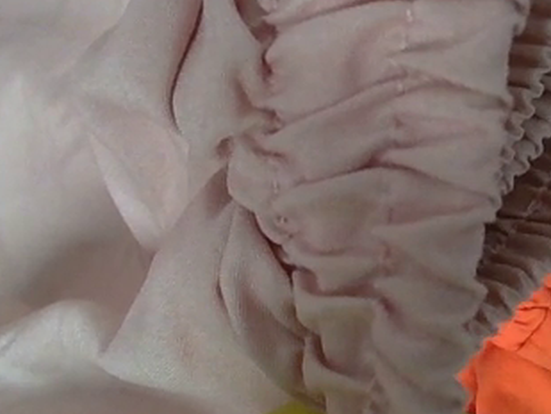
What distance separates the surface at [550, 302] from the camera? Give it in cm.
Roughly 30.0 centimeters
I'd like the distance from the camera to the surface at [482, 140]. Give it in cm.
Roughly 6.6 centimeters
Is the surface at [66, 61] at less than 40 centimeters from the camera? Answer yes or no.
Yes
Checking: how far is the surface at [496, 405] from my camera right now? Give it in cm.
Roughly 31.5 centimeters
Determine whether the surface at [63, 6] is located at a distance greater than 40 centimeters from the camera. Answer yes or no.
No
